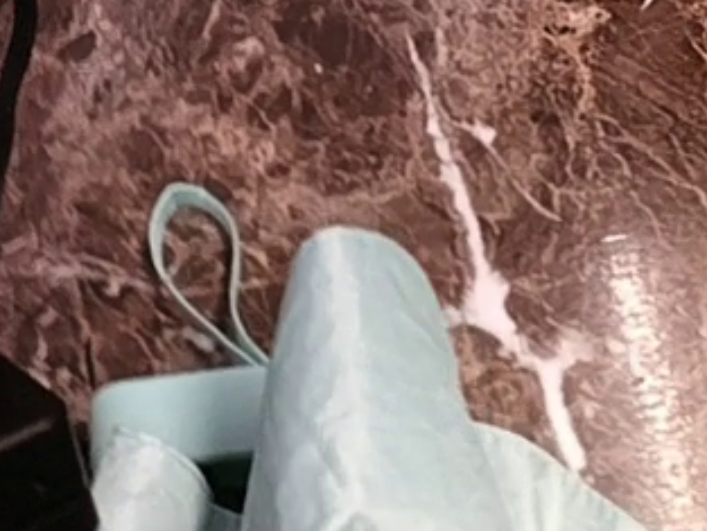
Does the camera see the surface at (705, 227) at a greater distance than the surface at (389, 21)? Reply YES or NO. NO
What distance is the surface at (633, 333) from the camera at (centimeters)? 21
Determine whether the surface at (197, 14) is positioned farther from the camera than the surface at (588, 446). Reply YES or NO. YES
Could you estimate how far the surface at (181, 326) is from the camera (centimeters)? 22
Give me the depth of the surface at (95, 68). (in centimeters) 27
